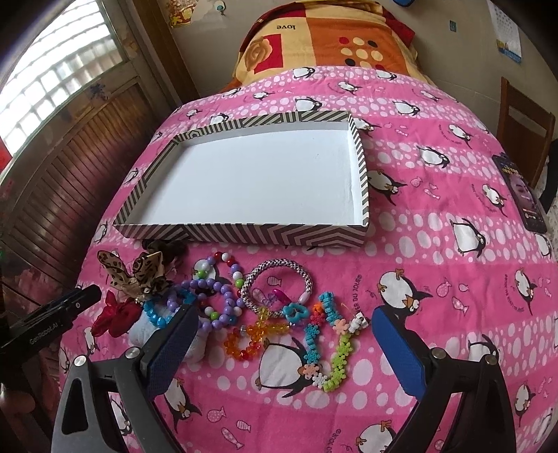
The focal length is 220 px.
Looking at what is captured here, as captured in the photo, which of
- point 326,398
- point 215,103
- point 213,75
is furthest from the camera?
point 213,75

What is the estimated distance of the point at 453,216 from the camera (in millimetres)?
191

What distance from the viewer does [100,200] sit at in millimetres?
428

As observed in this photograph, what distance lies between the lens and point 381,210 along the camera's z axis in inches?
8.48

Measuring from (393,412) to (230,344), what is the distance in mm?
156

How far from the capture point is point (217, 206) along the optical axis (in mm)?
262

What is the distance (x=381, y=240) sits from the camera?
0.650 ft

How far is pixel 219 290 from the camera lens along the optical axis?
20.4 centimetres

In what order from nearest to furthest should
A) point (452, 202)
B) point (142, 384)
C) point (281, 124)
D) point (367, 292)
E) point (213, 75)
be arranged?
point (142, 384) < point (367, 292) < point (452, 202) < point (281, 124) < point (213, 75)

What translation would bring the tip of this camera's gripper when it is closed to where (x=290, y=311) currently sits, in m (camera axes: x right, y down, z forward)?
(0.007, 0.016, 0.040)

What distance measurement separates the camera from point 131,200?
27.2 cm

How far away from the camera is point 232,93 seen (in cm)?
44.2

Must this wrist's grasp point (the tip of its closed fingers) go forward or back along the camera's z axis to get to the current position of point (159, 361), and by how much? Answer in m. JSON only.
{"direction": "back", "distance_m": 0.064}

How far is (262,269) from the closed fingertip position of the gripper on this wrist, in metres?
0.066

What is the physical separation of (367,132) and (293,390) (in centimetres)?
35.7

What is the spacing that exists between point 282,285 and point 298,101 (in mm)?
357

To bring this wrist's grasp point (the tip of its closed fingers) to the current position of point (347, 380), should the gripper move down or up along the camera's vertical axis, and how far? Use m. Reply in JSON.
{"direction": "down", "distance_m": 0.071}

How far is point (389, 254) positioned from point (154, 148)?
512mm

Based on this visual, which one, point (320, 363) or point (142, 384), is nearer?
point (142, 384)

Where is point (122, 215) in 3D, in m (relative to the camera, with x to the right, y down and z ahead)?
(-0.239, -0.047, 0.258)

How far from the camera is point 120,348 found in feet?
0.632

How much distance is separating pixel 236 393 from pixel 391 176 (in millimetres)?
295

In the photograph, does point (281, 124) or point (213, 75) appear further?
point (213, 75)

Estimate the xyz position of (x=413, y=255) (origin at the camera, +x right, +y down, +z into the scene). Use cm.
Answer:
(13.0, 0.9, 18.2)

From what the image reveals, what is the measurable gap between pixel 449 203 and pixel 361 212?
0.425 ft

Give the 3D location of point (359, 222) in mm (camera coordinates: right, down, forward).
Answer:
(78, -24, 204)

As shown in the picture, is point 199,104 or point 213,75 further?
point 213,75
